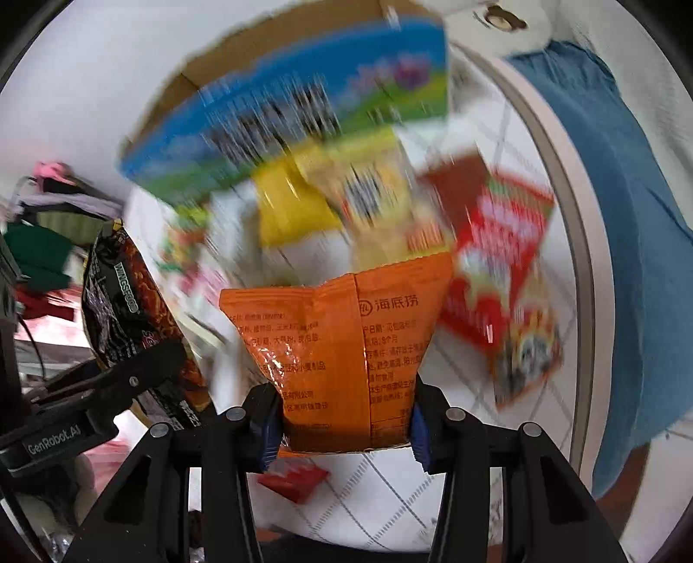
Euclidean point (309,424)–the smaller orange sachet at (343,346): 1.2 inches
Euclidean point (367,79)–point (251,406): 10.0 inches
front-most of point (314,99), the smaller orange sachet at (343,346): the smaller orange sachet at (343,346)
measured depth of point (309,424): 3.4 inches
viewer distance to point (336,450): 3.5 inches
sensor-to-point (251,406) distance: 3.3 inches
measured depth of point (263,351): 3.5 inches
